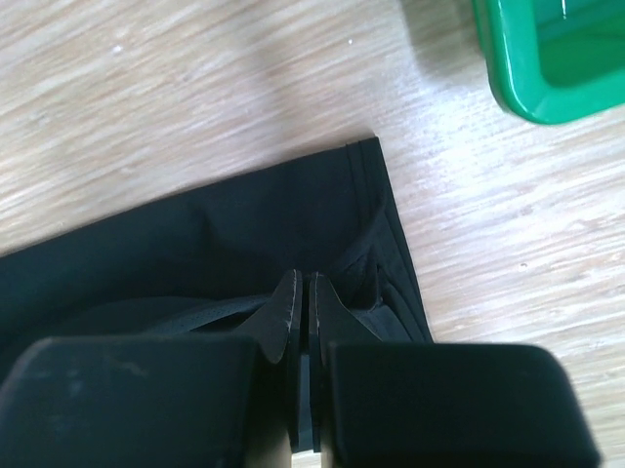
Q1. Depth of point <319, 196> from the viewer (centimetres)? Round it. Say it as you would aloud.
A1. twenty centimetres

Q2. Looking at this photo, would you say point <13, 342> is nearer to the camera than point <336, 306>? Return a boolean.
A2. false

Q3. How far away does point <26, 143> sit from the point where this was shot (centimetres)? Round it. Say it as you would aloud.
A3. nineteen centimetres

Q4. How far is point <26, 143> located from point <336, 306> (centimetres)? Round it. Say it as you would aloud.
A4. nineteen centimetres

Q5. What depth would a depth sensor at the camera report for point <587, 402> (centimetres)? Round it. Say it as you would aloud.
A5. twenty-six centimetres

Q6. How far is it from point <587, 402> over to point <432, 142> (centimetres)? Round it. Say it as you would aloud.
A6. twenty-two centimetres

